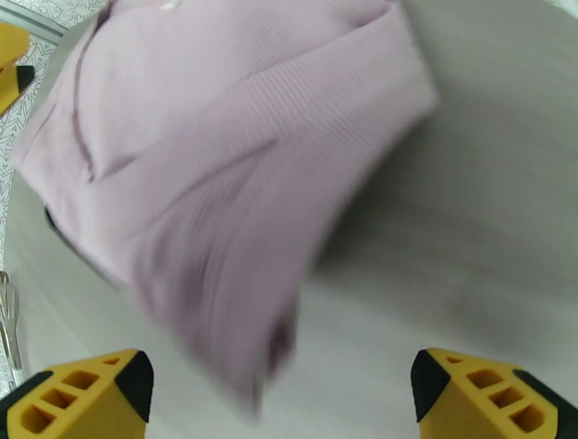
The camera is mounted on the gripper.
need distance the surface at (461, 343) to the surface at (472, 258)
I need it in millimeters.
approx. 37mm

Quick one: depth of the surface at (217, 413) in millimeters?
approx. 147mm

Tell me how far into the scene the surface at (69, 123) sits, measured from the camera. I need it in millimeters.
approx. 158mm

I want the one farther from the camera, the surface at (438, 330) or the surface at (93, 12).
the surface at (93, 12)

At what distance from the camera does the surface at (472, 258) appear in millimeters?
approx. 108mm

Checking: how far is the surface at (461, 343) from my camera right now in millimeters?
approx. 106mm

